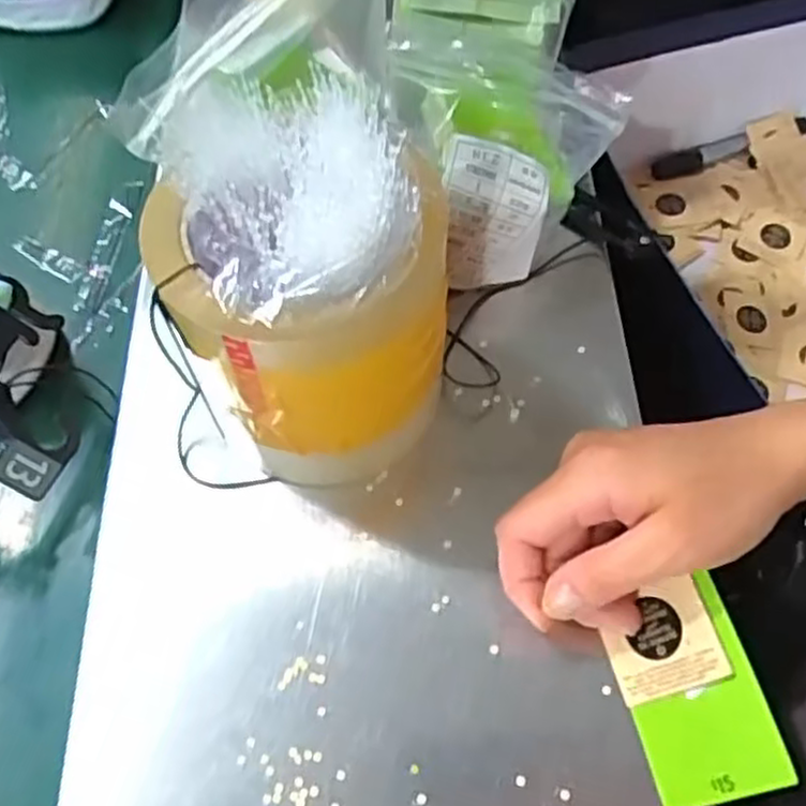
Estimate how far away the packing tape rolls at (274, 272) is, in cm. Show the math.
Edge pixels: (315, 63), (315, 484)
Physical span ≈ 16.6 cm
Apparent span = 484 − 63 = 421 px
Focal length ≈ 800 px
Distance = focal length × physical span ÷ apparent span = 800 × 16.6 ÷ 421 = 31.5 cm
